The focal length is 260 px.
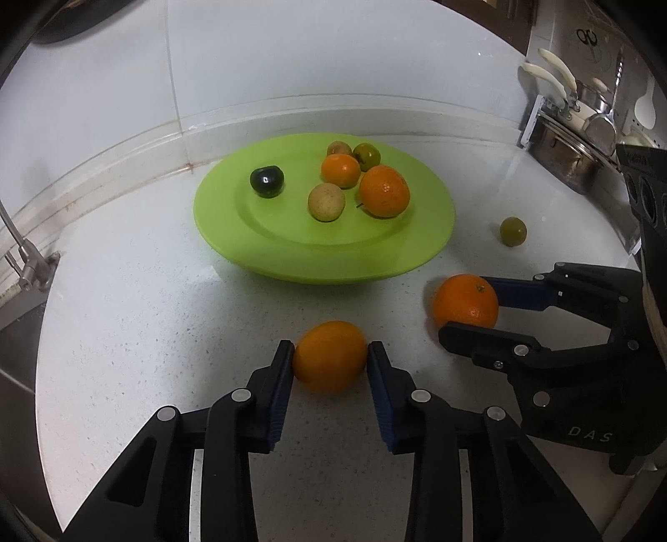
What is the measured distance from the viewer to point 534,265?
186 millimetres

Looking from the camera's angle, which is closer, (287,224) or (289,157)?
(287,224)

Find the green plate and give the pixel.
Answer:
(234,234)

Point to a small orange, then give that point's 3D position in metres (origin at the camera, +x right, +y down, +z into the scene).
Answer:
(341, 170), at (0.009, -0.094, 0.201)

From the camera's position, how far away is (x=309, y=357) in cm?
10.2

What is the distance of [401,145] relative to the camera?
308mm

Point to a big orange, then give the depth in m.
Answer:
(384, 191), 0.171 m

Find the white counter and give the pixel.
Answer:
(138,317)

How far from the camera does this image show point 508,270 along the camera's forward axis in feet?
0.586

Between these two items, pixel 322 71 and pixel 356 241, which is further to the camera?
pixel 322 71

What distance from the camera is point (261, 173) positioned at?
0.619ft

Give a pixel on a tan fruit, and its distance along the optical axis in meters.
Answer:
(326, 201), 0.174 meters

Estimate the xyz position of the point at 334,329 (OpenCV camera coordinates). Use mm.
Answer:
(2, 21, 111)

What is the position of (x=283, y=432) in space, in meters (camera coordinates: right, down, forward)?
(-0.022, 0.071, 0.105)

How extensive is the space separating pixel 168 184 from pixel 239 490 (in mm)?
293

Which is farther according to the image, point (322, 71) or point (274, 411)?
point (322, 71)

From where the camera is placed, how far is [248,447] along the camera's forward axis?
2.47 inches

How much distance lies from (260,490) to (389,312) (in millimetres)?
121

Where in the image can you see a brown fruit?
[339, 149]

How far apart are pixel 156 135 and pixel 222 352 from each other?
0.865ft

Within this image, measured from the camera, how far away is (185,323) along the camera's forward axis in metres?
0.136

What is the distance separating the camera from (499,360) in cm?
9.0

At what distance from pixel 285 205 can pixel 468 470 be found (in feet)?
0.720
